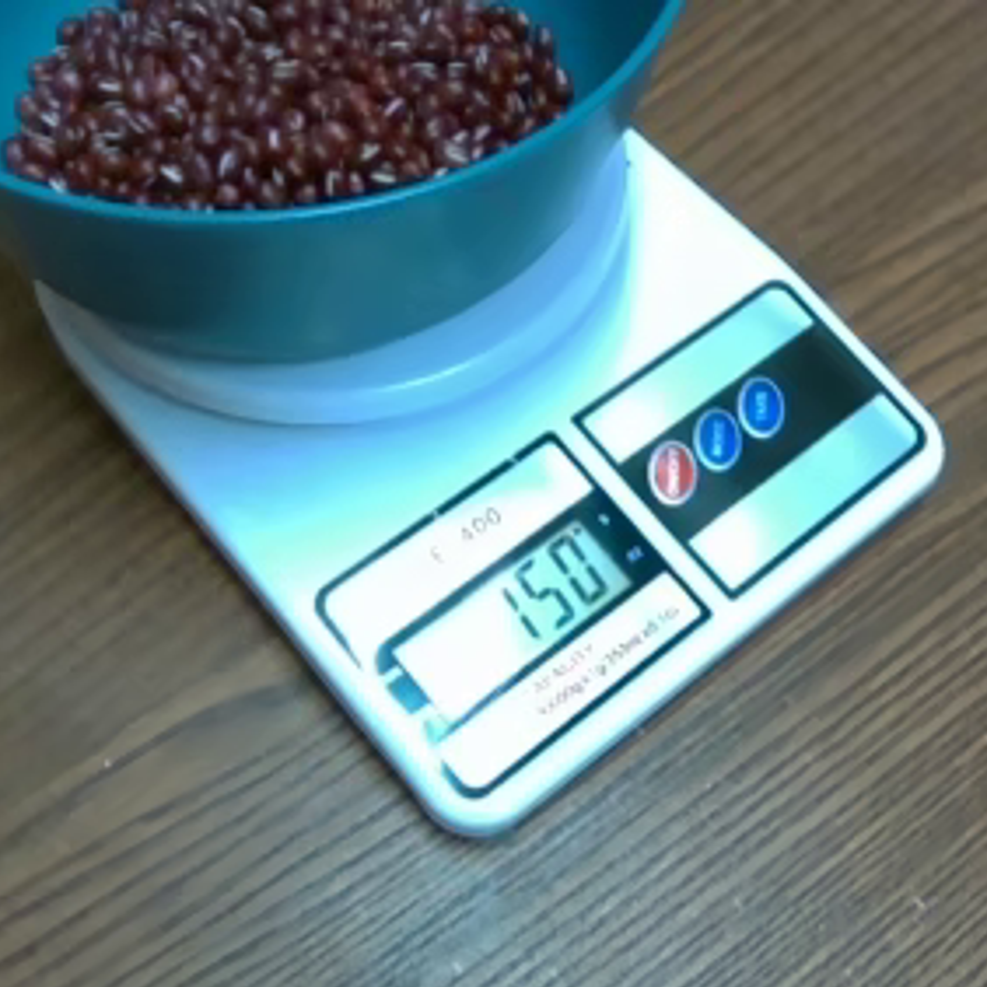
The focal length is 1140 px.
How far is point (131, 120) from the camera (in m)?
0.243
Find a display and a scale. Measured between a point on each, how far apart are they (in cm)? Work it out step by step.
Display: pixel (561, 579), depth ≈ 24.7 cm
Scale: pixel (530, 502), depth ≈ 25.2 cm
Gap across the image ≈ 1.8 cm
Depth gap = 25.2 − 24.7 = 0.5 cm
Distance = √(gap across the image² + depth gap²) = √(1.8² + 0.5²) = 1.9 cm
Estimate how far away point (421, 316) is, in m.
0.227
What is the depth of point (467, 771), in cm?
23.1
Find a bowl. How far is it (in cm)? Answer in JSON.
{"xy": [264, 285], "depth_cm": 19.5}
